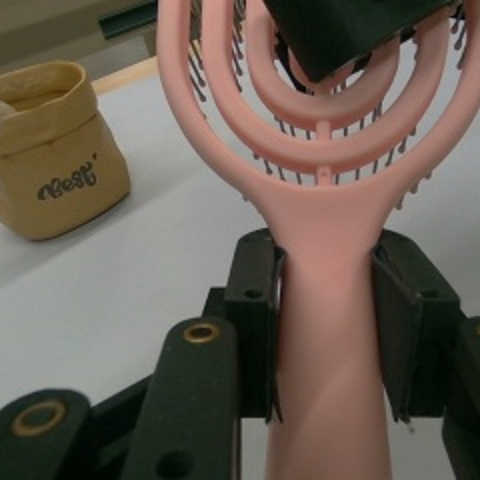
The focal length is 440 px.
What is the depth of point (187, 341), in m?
0.067
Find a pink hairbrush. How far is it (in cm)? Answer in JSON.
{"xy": [325, 185], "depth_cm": 8.3}
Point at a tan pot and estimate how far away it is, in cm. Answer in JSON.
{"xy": [51, 163], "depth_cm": 23.6}
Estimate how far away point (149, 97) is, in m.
0.395
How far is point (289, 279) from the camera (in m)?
0.083
